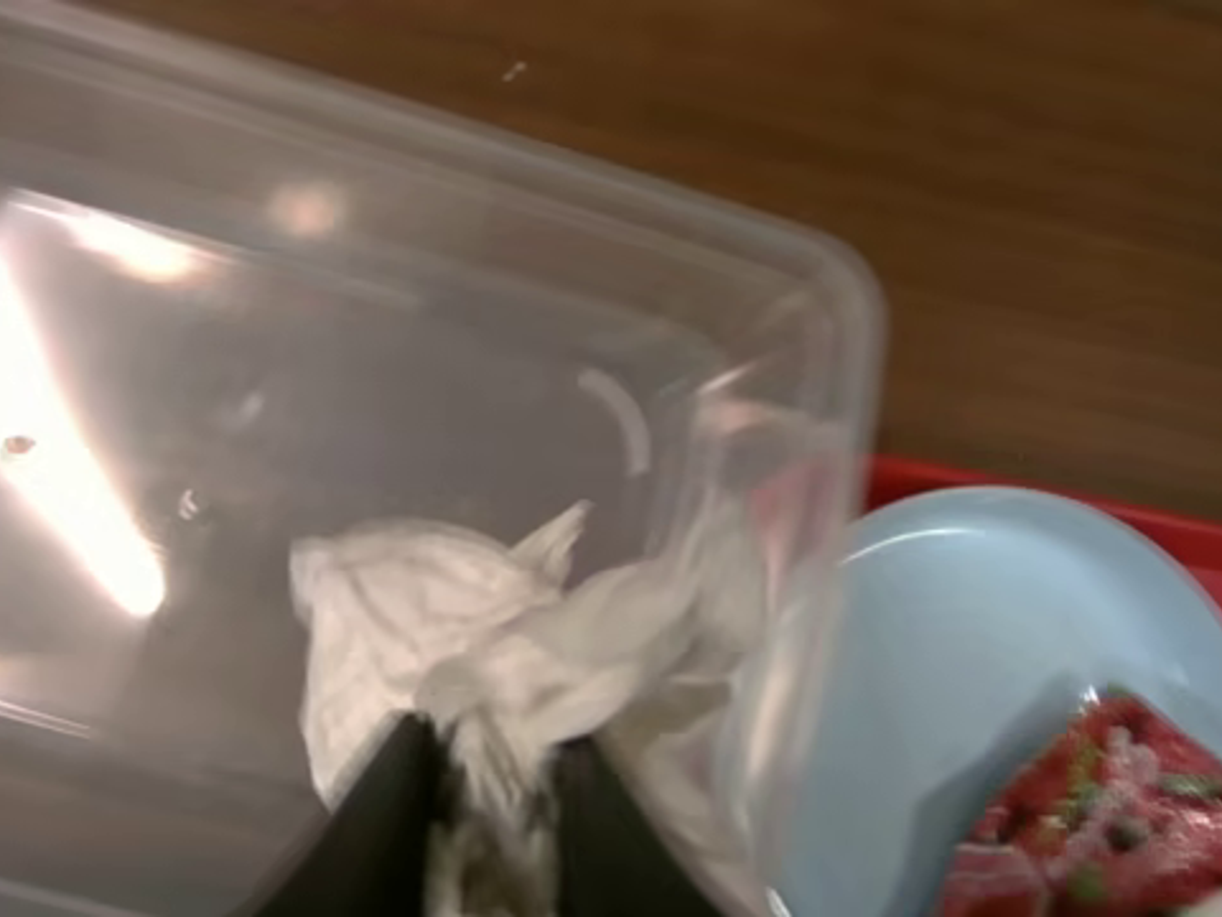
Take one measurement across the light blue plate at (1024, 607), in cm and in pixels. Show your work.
Real size ≈ 13.8 cm
Edge pixels: (815, 739), (1215, 610)
Apparent size = sqrt((1215 - 815)^2 + (739 - 610)^2) = 420 px
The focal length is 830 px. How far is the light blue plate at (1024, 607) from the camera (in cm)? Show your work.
Depth = focal length * real size / apparent size = 830 * 13.8 / 420 = 27.3 cm
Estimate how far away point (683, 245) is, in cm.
19.4
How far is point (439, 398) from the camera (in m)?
0.279
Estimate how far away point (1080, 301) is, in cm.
30.3
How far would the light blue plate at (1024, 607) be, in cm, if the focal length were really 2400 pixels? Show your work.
Depth = focal length * real size / apparent size = 2400 * 13.8 / 420 = 78.9 cm
